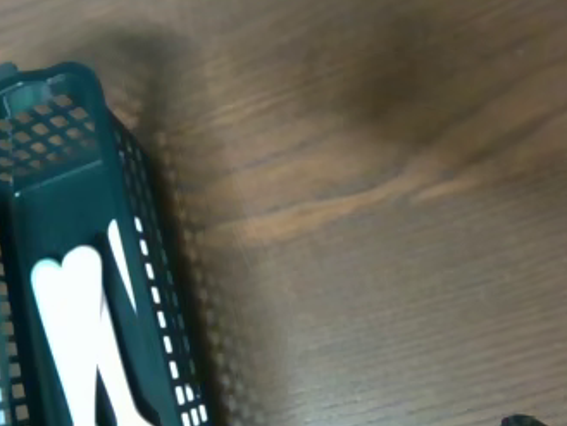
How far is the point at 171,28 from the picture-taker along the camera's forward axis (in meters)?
0.349

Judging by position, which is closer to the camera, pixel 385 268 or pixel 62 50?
pixel 385 268

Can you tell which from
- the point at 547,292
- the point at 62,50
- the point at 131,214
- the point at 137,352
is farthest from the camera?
the point at 62,50

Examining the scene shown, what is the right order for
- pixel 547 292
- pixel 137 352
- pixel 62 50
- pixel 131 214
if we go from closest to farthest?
pixel 131 214 < pixel 547 292 < pixel 137 352 < pixel 62 50

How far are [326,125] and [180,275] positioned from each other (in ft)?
0.387

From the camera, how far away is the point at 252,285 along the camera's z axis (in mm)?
308

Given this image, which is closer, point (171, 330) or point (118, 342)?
point (171, 330)

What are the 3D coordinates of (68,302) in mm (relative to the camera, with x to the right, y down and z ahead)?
(-125, 52, 311)

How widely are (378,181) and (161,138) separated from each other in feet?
0.429

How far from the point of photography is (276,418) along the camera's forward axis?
0.292 meters

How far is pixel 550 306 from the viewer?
0.279 meters

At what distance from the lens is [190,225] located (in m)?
0.322

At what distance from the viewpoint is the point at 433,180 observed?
0.301 m

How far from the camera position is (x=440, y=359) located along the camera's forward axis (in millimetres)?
283

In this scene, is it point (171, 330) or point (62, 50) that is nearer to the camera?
point (171, 330)

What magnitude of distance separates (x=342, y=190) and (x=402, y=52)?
8.2 cm

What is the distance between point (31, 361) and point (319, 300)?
6.82 inches

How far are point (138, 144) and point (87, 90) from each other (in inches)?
2.43

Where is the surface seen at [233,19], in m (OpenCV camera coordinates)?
(-0.031, -0.115, 0.341)

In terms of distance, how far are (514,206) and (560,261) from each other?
34mm

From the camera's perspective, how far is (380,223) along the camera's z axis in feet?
0.990

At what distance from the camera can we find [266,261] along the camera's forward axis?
309 mm

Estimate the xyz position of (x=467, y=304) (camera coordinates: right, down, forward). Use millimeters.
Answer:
(91, 46, 286)
